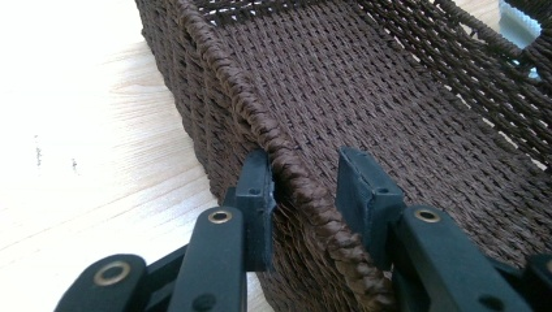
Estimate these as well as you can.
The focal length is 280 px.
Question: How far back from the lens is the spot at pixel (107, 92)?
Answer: 24.3 centimeters

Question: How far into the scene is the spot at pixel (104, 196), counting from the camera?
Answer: 19.3 centimeters

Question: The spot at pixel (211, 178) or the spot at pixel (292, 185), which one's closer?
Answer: The spot at pixel (292, 185)

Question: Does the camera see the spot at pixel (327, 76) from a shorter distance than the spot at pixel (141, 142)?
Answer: No

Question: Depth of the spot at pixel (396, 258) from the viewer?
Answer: 7.2 centimeters

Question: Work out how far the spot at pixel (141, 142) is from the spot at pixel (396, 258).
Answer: 20.5 centimeters

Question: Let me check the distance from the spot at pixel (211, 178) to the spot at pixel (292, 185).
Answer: 12.3 centimeters

